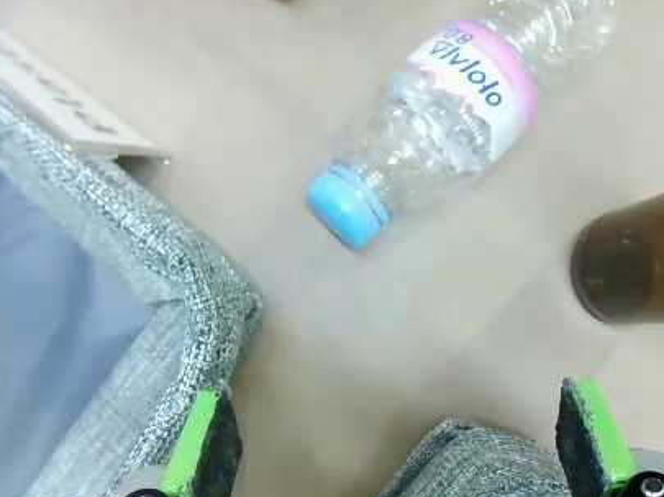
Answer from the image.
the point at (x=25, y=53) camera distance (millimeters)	245
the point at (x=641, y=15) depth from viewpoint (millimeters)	280
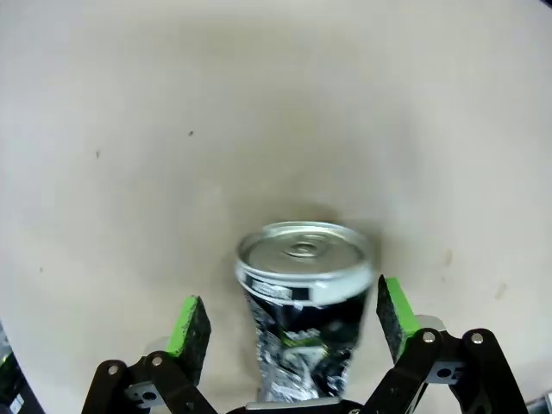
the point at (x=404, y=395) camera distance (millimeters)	69
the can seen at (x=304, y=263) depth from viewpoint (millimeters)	118
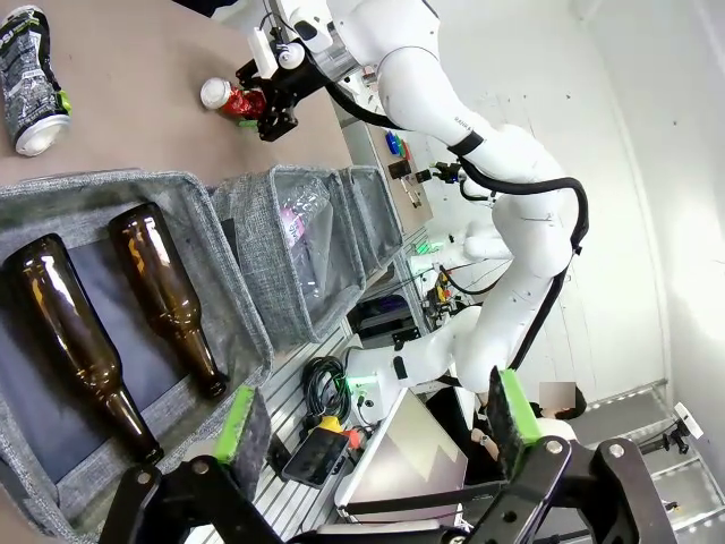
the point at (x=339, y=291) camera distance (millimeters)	715
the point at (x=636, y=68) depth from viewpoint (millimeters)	2188
